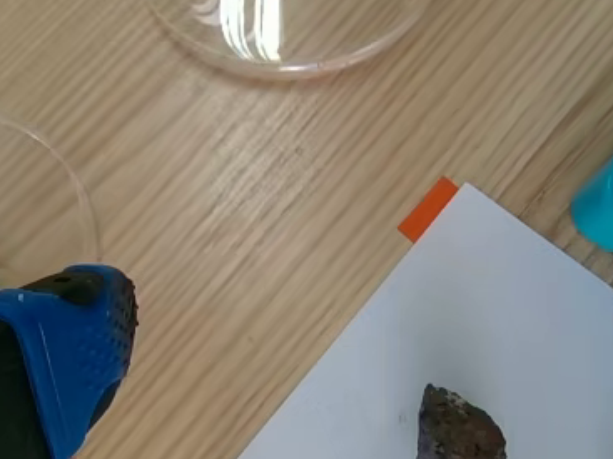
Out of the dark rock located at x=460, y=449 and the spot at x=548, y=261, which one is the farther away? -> The spot at x=548, y=261.
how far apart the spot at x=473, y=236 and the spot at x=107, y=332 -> Approx. 10.0 cm.
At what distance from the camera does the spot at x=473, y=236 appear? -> Approx. 16.9 cm.
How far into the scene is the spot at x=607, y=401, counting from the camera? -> Approx. 15.3 cm.
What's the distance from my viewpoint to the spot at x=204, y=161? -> Approx. 18.3 cm.
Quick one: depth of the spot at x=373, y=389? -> Approx. 15.9 cm.
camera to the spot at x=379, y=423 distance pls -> Approx. 15.6 cm.
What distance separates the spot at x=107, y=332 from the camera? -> Approx. 10.4 cm.
